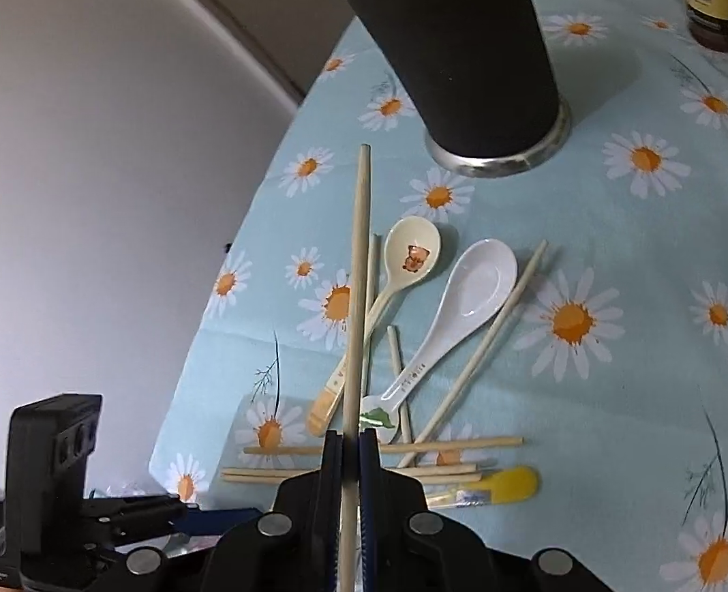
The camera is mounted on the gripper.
From where this photo was taken, how far away is the chopstick at 355,325?
About 13.2 centimetres.

Estimate the distance from the camera to the cup at 461,59.
About 20.6 centimetres.

The spot at 388,283 vs the spot at 210,339, which is nearer the lens?
The spot at 388,283.

How far back from the lens is the spot at 647,198?
About 21.5 centimetres.

Depth of the spot at 46,89 from the viewer?
About 91.7 centimetres.

Kindly provide the distance between the chopstick at 355,325 and the cup at 461,59.
About 17.2 centimetres.

How far is the spot at 235,89 from where the picture was taken?
About 155.3 centimetres.

